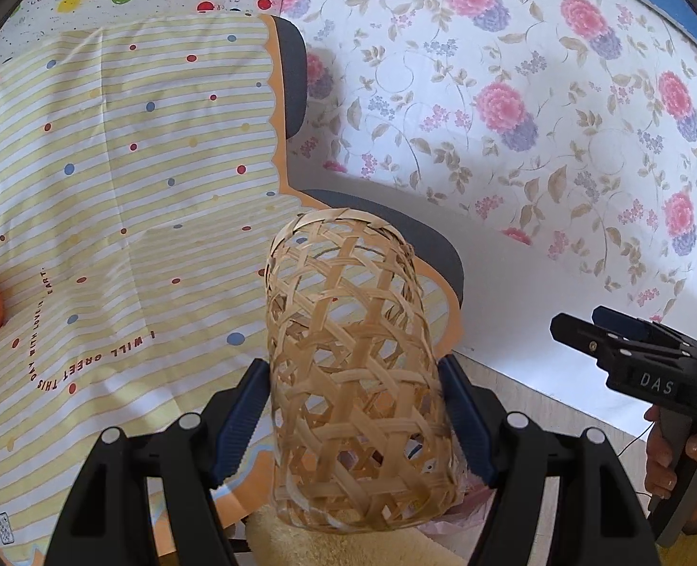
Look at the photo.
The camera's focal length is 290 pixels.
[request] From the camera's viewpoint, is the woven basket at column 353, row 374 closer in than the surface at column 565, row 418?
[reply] yes
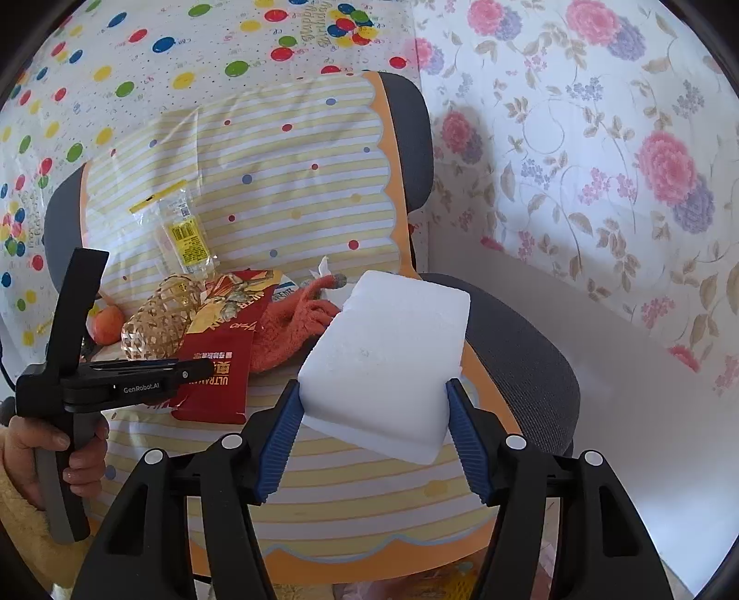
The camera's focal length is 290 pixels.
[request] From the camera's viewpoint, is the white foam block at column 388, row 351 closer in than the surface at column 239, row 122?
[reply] yes
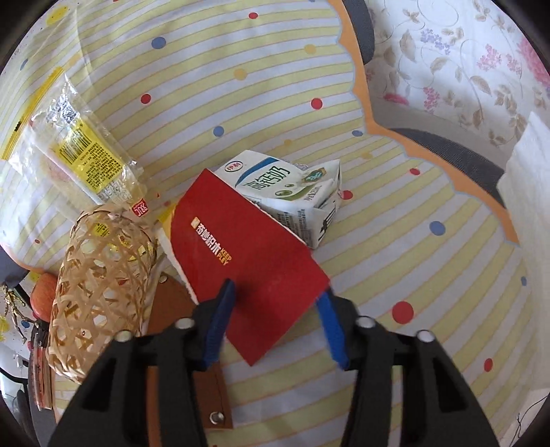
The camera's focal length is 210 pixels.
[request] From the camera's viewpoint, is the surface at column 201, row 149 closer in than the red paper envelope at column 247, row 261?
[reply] no
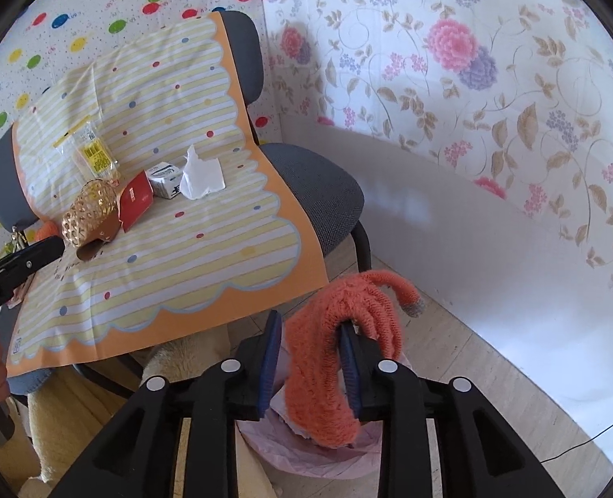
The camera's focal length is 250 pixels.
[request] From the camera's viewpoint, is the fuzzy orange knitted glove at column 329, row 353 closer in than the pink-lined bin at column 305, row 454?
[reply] yes
